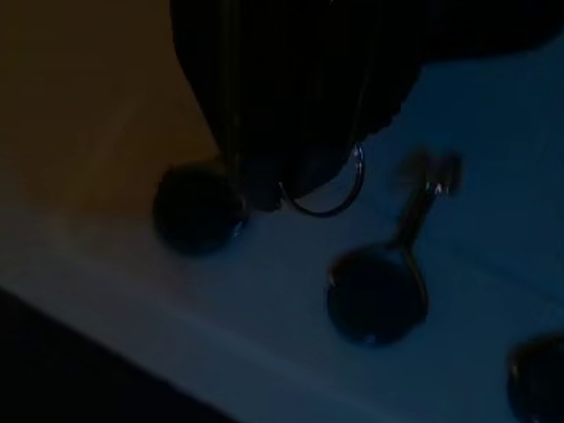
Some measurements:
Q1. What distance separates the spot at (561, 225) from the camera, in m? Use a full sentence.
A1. The distance between the lens and the spot at (561, 225) is 0.143 m.

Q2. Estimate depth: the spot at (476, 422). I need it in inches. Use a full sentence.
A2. From the lens, the spot at (476, 422) is about 5.1 in away.

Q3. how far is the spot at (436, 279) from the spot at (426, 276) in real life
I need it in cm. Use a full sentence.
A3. Measured point to point, the spot at (426, 276) and the spot at (436, 279) are 0.2 cm apart.

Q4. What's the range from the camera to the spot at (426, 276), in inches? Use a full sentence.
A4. The range from the camera to the spot at (426, 276) is 5.4 in.

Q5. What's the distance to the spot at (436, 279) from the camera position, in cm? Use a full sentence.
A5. The spot at (436, 279) appears at a camera distance of 13.7 cm.

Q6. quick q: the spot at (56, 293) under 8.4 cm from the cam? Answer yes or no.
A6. No.

